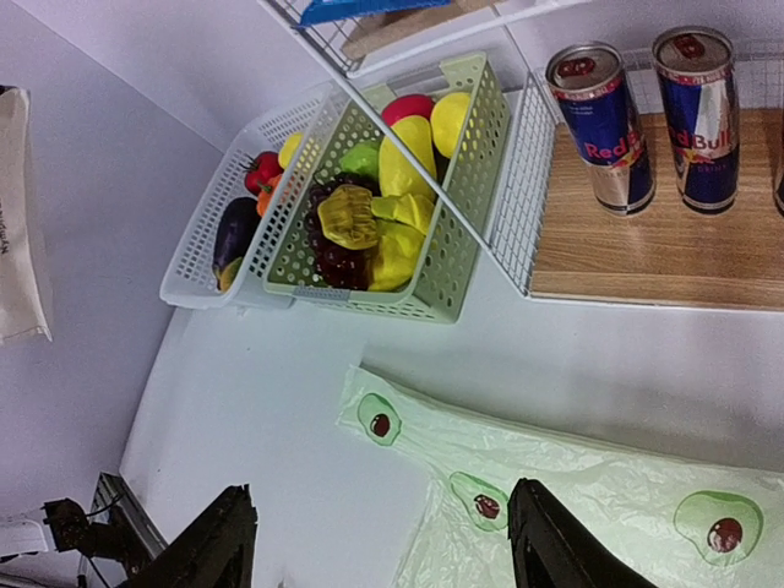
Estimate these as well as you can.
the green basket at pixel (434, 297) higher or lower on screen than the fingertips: higher
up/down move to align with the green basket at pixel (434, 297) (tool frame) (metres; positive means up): -0.065
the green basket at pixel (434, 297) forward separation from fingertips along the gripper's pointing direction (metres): 0.245
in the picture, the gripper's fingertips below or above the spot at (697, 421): below
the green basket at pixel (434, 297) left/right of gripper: right
